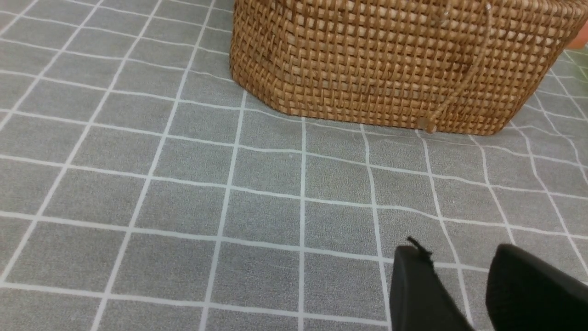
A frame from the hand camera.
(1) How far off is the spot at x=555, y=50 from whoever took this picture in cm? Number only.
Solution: 30.6
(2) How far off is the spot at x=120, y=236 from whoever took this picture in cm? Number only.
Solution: 23.1
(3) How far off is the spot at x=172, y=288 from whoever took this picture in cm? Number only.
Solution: 21.6
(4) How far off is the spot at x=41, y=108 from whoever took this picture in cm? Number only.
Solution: 28.7
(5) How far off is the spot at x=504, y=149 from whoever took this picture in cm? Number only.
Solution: 35.4
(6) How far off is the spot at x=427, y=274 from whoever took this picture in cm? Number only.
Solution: 9.5
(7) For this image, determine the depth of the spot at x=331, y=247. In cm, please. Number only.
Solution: 25.2
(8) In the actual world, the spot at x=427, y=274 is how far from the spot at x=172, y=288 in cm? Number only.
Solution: 15.8
